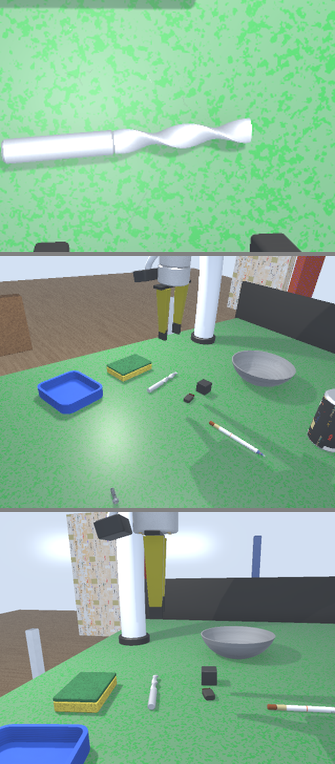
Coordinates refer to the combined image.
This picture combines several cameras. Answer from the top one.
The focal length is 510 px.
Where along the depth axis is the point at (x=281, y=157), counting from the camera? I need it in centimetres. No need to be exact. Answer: 27
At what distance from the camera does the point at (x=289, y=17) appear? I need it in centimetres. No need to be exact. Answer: 26
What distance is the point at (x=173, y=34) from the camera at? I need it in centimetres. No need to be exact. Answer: 26
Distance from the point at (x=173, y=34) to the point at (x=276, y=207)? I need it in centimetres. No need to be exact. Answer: 10
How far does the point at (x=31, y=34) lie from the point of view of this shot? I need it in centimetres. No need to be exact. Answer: 24
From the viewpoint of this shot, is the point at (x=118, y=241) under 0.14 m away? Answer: no
